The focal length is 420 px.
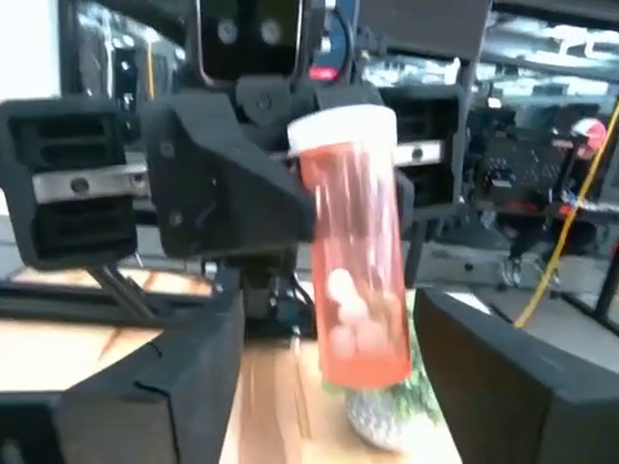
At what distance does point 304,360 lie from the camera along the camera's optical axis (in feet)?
1.677

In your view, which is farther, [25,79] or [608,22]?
[608,22]

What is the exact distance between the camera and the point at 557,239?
2456mm

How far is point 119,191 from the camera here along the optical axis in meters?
0.161

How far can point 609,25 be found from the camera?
3.467 metres

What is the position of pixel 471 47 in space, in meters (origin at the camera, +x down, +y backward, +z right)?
(-1.435, -3.270, 1.252)

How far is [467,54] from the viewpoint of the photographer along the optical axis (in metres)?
3.281

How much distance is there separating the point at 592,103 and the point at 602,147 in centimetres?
175.9

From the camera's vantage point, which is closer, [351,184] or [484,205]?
[351,184]

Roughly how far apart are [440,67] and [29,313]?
3.607 m

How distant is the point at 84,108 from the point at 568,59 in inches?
172.99

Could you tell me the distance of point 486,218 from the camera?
10.839ft

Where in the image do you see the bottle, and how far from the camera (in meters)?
(359,272), 0.102 meters

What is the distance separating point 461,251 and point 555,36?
6.479ft

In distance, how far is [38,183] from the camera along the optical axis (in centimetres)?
15.1

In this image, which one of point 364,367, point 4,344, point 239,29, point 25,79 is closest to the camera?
point 364,367

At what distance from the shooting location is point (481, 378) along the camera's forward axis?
7.6cm

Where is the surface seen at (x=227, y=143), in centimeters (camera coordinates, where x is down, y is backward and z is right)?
(-2.6, -12.3, -2.4)
